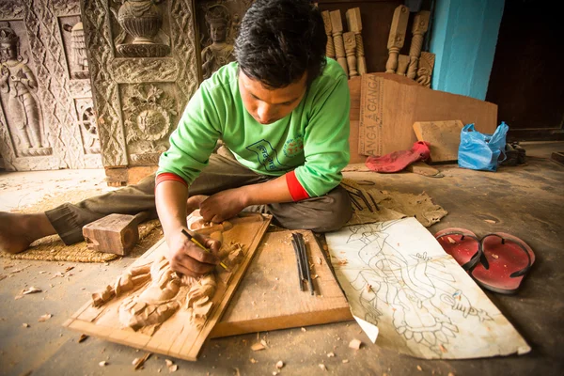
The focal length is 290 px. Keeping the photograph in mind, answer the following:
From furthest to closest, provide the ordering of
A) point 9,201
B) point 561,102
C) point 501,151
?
1. point 561,102
2. point 501,151
3. point 9,201

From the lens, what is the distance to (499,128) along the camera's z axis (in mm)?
2883

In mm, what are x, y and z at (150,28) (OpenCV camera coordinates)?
(-1171, -1423, 2592)

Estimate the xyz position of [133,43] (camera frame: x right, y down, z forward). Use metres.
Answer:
(-1.34, -1.31, 2.63)

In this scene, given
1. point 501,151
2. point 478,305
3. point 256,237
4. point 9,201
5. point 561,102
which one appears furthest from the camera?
point 561,102

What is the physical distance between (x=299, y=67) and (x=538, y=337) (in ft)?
4.30

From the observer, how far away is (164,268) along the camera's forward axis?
1193mm

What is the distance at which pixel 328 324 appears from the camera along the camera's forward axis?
113 cm

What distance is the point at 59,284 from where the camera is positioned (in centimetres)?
141

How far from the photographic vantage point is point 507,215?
201 cm

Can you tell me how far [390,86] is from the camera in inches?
128

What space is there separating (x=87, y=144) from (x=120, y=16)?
5.74 ft

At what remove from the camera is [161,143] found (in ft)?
9.72

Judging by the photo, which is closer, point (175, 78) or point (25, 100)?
point (175, 78)

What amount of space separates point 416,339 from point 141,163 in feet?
9.38

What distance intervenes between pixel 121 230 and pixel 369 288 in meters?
1.29

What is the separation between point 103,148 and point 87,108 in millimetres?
995

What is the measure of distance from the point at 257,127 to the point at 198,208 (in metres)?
0.64

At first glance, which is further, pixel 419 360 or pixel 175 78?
pixel 175 78

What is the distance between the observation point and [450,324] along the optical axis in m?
1.08

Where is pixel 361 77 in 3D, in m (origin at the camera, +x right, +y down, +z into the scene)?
(0.91, -1.27, 3.34)

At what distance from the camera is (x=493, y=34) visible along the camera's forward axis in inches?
129

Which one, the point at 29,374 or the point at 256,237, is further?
the point at 256,237
